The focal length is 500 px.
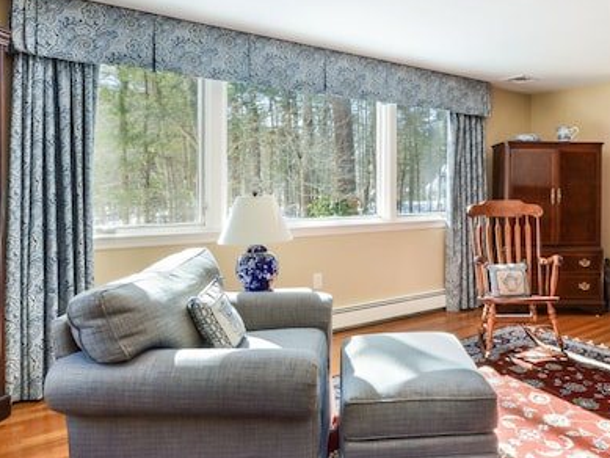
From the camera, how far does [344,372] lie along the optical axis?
2.09 metres

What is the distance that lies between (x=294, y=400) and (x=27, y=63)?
2.38m

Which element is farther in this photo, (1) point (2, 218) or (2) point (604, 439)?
(1) point (2, 218)

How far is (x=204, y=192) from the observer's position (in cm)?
356

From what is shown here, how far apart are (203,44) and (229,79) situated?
0.86ft

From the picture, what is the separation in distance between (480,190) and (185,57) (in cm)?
287

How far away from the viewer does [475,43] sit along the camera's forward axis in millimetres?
3342

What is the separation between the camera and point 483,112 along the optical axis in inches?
179

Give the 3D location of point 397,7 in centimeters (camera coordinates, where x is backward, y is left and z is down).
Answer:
(-274, -53, -127)

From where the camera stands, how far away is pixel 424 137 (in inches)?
177

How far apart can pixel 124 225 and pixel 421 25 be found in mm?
2253

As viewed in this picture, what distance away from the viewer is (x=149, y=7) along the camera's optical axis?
9.80 ft

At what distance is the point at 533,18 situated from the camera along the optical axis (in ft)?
9.11

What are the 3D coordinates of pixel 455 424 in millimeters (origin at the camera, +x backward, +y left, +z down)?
(-1723, -522, 668)

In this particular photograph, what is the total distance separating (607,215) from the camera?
447 cm

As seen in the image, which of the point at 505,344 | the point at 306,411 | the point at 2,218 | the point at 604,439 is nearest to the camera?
the point at 306,411

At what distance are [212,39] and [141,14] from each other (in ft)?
1.40

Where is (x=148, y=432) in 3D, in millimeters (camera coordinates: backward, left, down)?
(-1677, 460, 610)

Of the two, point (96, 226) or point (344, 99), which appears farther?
point (344, 99)

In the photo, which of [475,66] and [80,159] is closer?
[80,159]

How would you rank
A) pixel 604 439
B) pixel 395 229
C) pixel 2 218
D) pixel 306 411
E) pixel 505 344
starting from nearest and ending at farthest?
pixel 306 411 → pixel 604 439 → pixel 2 218 → pixel 505 344 → pixel 395 229

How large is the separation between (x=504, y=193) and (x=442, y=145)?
0.74 m

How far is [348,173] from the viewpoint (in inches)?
164
